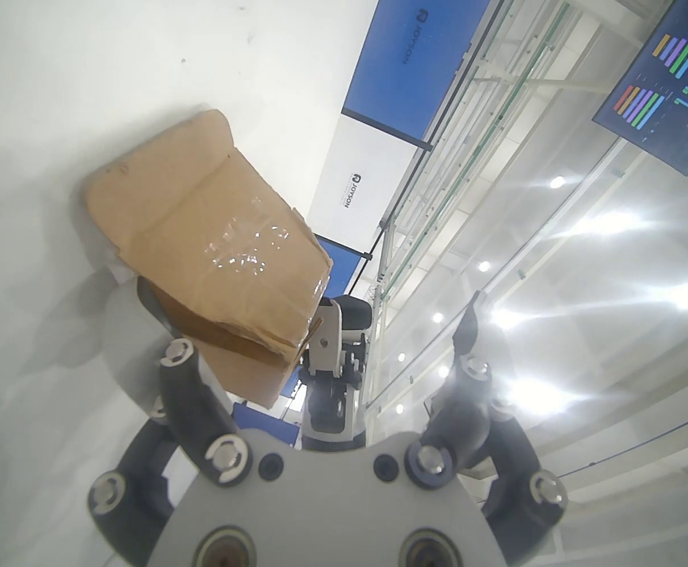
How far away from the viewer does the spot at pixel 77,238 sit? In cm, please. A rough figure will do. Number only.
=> 8
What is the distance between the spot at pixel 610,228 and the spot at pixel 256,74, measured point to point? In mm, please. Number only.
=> 5351
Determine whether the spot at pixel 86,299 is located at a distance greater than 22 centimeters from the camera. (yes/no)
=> no
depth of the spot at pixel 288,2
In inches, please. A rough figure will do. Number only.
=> 5
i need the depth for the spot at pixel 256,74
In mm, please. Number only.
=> 141
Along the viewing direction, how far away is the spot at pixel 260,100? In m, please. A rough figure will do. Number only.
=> 0.16
